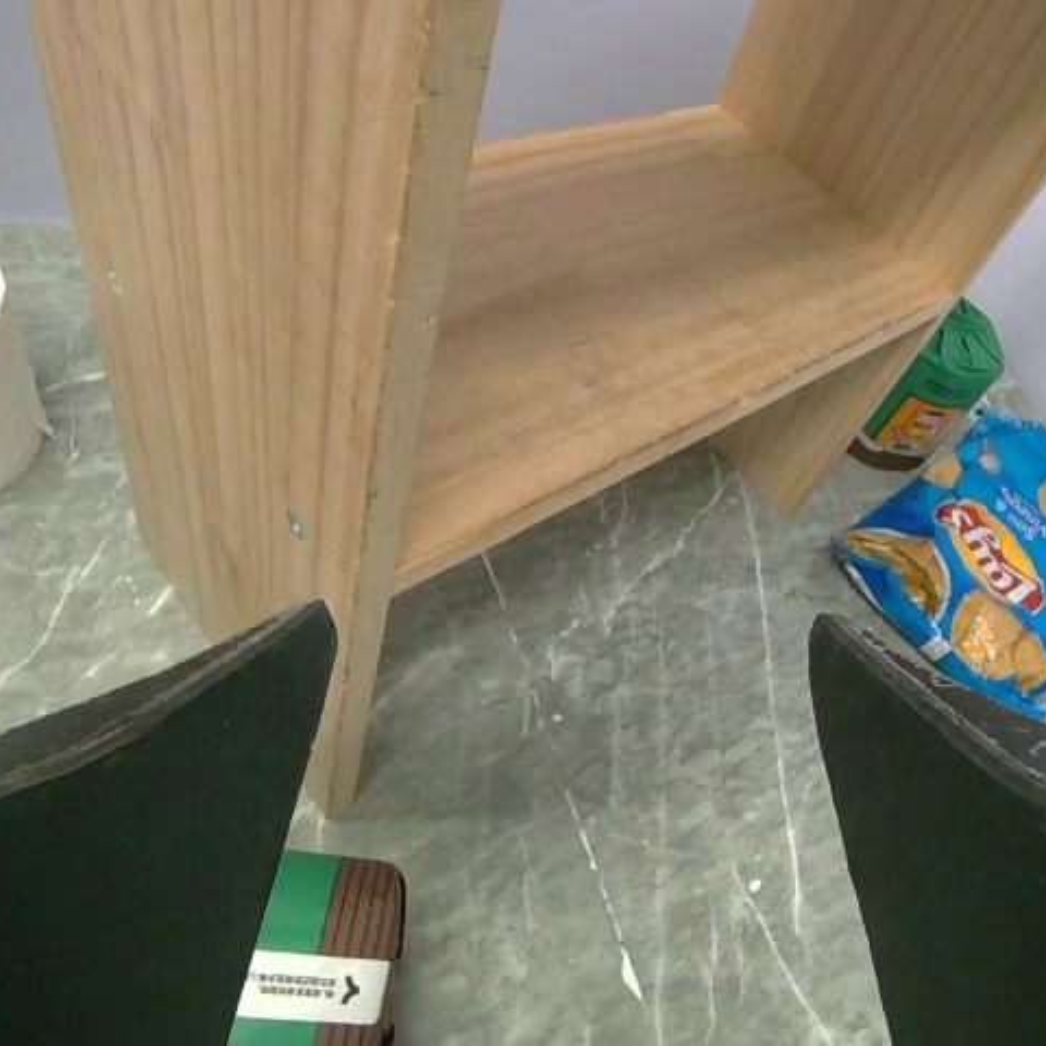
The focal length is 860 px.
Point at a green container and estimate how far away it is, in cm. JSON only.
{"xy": [959, 360], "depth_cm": 63.1}
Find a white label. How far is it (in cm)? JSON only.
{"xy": [321, 990], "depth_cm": 28.6}
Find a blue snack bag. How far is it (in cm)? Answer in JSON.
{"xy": [992, 556], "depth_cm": 64.4}
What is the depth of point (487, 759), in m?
0.467
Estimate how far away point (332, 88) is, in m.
0.161
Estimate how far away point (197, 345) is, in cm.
27.8
